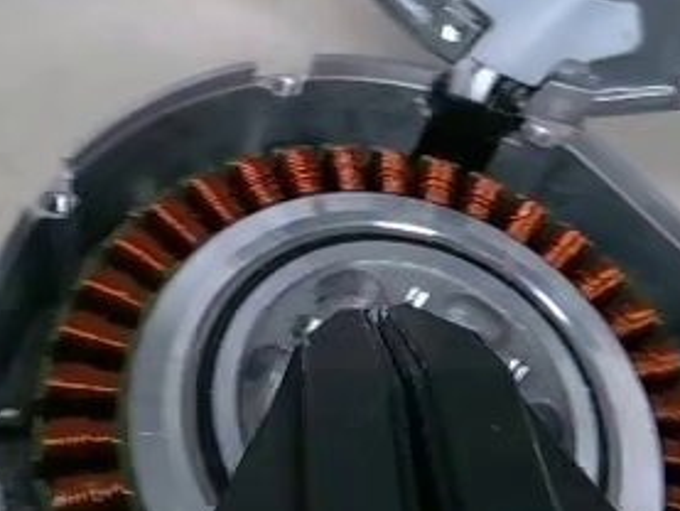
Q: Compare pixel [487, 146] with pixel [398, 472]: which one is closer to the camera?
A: In the comparison between pixel [487, 146] and pixel [398, 472], the closer to the camera is pixel [398, 472].
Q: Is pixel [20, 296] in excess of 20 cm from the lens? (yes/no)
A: No
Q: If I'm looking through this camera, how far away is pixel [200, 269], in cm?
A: Seen from the camera, pixel [200, 269] lies at a depth of 10.8 cm.
